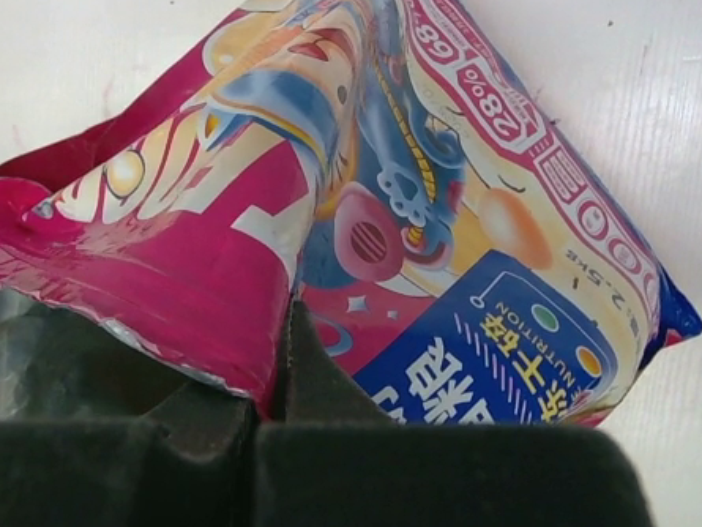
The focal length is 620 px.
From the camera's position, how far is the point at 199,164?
140 millimetres

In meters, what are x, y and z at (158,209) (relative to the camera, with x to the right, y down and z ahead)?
(-0.043, -0.012, 0.135)

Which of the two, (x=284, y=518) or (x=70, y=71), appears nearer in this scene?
(x=284, y=518)

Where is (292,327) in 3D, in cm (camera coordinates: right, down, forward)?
(-1.2, 1.2, 12.2)

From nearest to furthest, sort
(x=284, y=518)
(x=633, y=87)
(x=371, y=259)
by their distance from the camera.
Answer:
(x=284, y=518) → (x=371, y=259) → (x=633, y=87)

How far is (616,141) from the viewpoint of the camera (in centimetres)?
38.8

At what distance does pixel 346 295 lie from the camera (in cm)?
18.3

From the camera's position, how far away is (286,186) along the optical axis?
137mm

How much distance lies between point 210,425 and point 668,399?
0.40 metres

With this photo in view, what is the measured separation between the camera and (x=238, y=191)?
13.1 centimetres

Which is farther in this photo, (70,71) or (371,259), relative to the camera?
(70,71)

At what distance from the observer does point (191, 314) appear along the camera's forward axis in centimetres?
10.7

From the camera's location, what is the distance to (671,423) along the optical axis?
41.1 centimetres

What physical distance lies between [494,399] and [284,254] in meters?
0.11

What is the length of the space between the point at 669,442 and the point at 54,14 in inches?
21.48

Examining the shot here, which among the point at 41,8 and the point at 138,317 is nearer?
the point at 138,317

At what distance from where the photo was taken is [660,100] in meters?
0.38

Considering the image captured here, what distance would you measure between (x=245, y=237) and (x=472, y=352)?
4.32 inches

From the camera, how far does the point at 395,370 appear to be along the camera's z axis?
0.18m

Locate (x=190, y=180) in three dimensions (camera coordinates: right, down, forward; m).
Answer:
(-0.036, -0.019, 0.137)

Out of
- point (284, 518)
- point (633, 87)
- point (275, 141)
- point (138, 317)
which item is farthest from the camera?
point (633, 87)

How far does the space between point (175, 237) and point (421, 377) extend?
9.6cm

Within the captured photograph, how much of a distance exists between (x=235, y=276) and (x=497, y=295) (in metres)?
0.14
